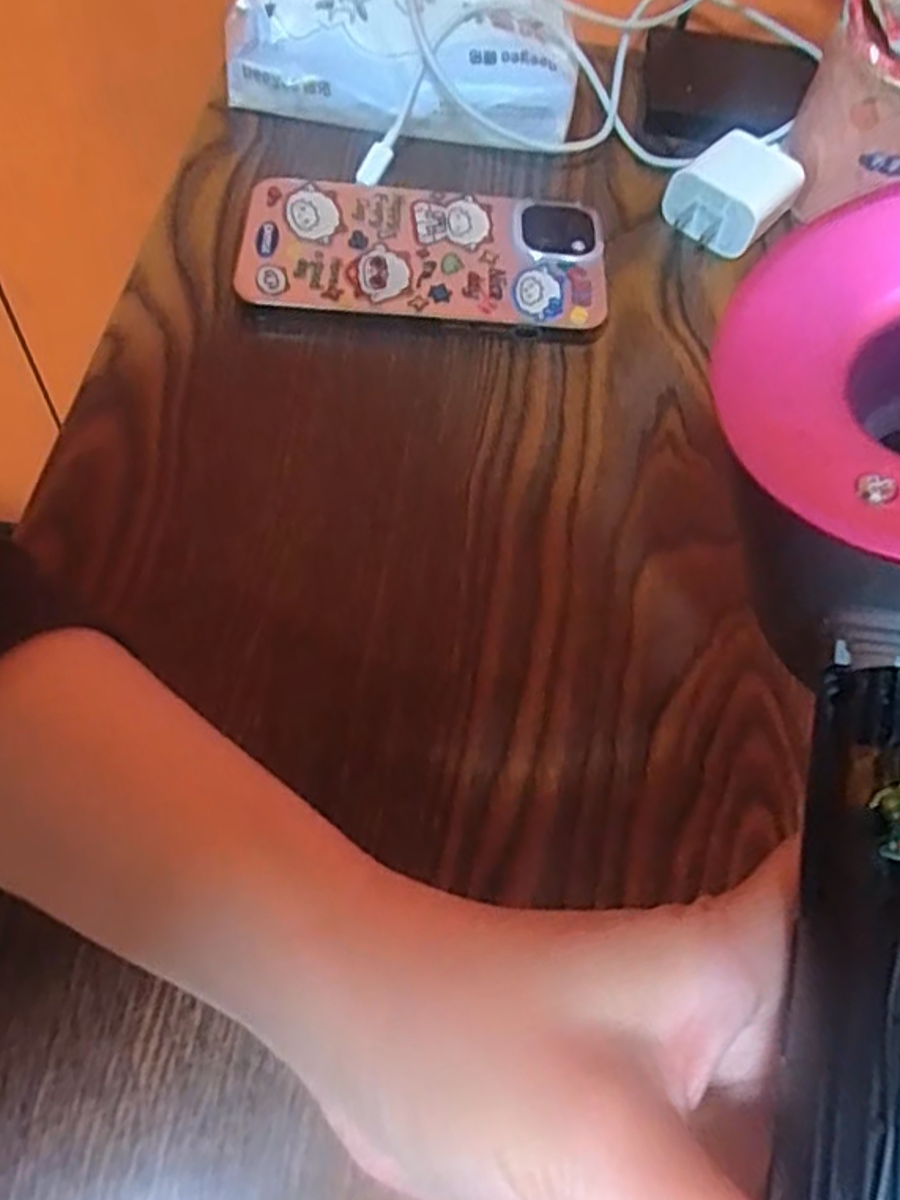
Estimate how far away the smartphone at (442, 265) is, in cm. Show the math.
Opposite edges: (239, 241), (605, 269)
Actual span across the view ≈ 14.5 cm
Span in the image = √((605 - 239)² + (269 - 241)²) = 367 px
Focal length ≈ 890 px
Depth = focal length × actual span / span in the image = 890 × 14.5 / 367 = 35.2 cm
